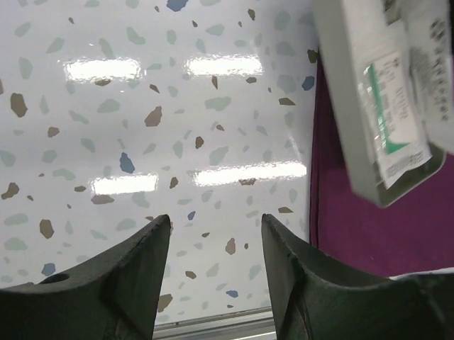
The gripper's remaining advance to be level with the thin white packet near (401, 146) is 9.5 cm.
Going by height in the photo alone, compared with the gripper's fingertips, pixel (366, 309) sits lower.
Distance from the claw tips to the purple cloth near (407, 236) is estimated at 31.3 cm.
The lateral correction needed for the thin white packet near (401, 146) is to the right.
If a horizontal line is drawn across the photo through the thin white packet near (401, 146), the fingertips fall below it.
